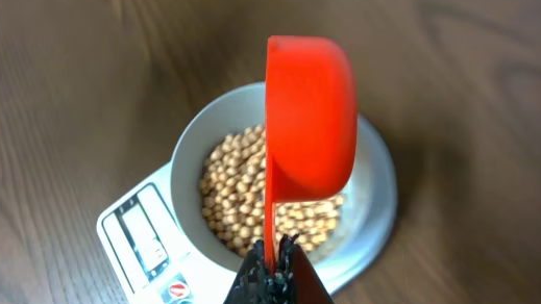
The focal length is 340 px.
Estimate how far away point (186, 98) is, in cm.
32.7
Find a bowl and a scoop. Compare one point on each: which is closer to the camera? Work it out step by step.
Bowl: at (232, 114), depth ≈ 23.3 cm
Scoop: at (312, 98), depth ≈ 10.4 cm
Depths: 10.4 < 23.3
Answer: scoop
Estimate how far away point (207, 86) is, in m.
0.33
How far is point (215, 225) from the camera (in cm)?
22.1
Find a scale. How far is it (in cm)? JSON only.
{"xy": [175, 282], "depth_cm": 24.8}
